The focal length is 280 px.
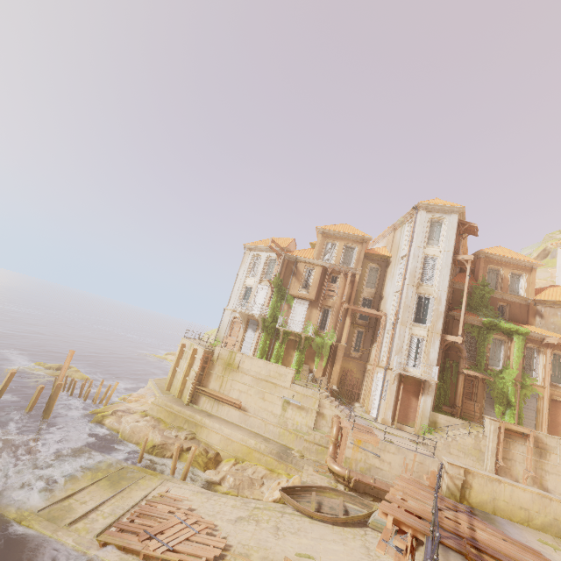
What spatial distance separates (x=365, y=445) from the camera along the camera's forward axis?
59.2 feet

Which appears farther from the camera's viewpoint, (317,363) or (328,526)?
(317,363)

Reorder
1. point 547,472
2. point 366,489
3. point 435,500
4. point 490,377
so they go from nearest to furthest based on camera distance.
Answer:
point 435,500 → point 366,489 → point 547,472 → point 490,377

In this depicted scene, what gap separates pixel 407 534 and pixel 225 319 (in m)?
28.3

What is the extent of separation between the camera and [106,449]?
21.4 m

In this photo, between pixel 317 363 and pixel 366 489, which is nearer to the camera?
pixel 366 489

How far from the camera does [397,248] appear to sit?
101 feet

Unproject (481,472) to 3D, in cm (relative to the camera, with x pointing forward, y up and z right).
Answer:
(980, -673, 703)

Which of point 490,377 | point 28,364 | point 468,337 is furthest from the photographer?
point 28,364

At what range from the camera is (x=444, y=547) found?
665 centimetres

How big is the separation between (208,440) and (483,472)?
1893 centimetres

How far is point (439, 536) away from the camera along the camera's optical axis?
16.6 ft

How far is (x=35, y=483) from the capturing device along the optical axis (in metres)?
14.9

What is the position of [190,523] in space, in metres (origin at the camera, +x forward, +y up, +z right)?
(13.56, -11.76, -4.34)

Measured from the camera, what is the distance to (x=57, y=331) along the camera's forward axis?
218 feet

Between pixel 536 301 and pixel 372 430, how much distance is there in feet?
73.0

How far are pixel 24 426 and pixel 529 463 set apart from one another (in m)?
36.5

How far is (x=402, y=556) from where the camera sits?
6.95 metres

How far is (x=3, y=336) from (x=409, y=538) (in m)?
64.8

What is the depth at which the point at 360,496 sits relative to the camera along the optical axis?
56.0 feet

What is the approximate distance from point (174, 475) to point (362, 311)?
2239 centimetres

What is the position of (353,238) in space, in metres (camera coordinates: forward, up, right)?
(31.88, 4.73, 8.32)

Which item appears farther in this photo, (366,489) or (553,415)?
(553,415)
